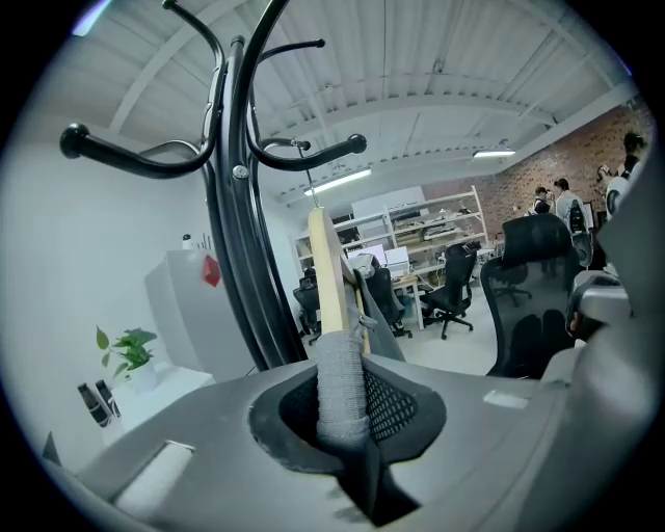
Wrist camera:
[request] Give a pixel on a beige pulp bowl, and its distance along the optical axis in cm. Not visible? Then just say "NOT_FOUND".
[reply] NOT_FOUND
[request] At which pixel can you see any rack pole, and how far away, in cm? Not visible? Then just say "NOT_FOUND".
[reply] (231, 207), 10.0 centimetres
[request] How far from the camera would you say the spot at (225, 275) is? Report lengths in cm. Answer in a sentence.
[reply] It's roughly 10.7 centimetres from the lens.
